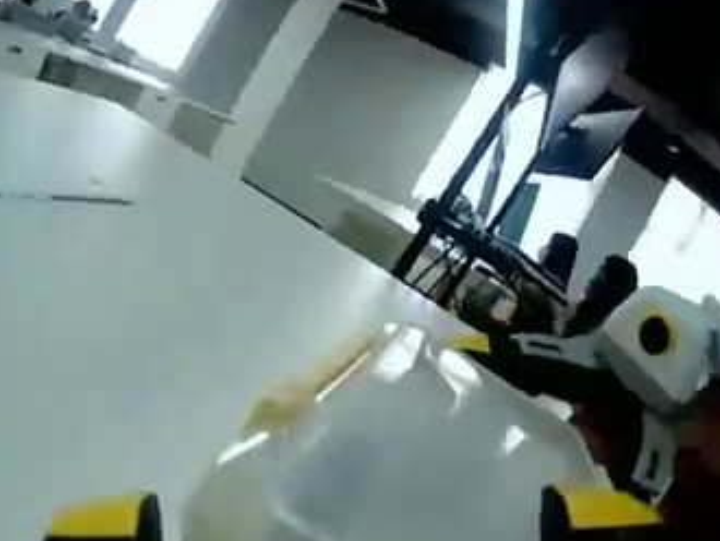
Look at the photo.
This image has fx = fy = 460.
- Find the depth of the spot at <42, 465>. Give it in metres.
- 0.12m
- Can you see whether the spot at <616, 319> or the spot at <81, 86> is farther from the camera?
- the spot at <81, 86>
- Guess how far the spot at <348, 22> is from the lens. Give it in metres.
- 5.24m
- Is the spot at <199, 236> at a shallower depth than the spot at <171, 27>? True or false?
- true
- what depth is the spot at <705, 262> at
Give it in metres.
- 4.42m
- The spot at <348, 22> is how far from the spot at <42, 465> in metres?
- 6.04m
- how far is the spot at <171, 27> from the spot at <81, 86> in real life
Give it in metres.
- 3.74m
